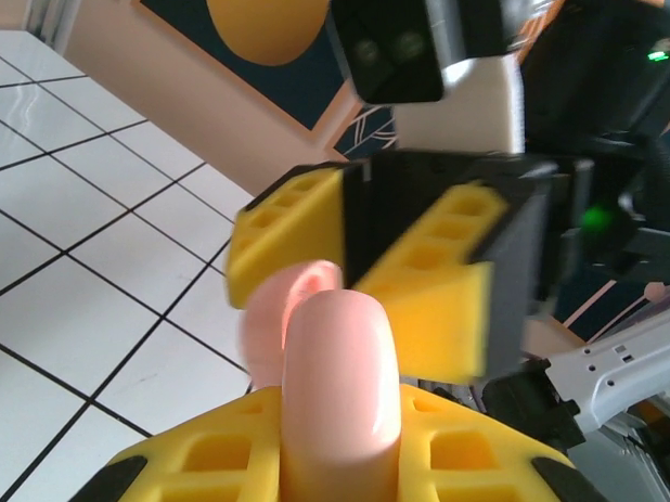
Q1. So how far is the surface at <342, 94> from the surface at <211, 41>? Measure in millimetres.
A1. 206 millimetres

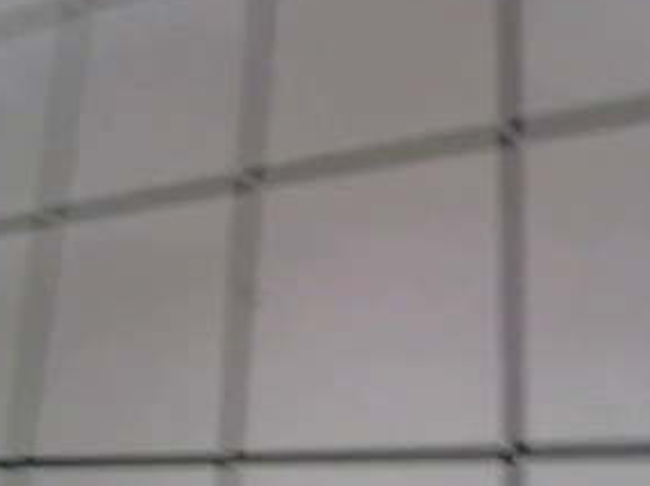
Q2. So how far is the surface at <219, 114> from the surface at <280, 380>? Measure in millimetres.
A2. 109 millimetres

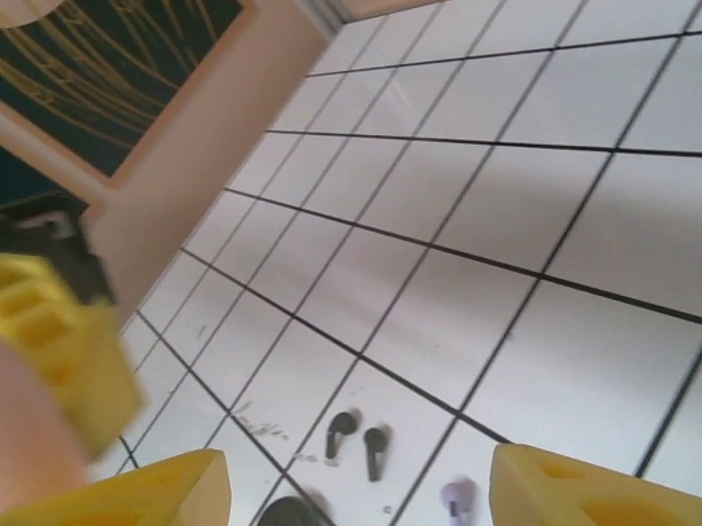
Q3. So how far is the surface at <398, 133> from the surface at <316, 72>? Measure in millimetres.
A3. 277 millimetres

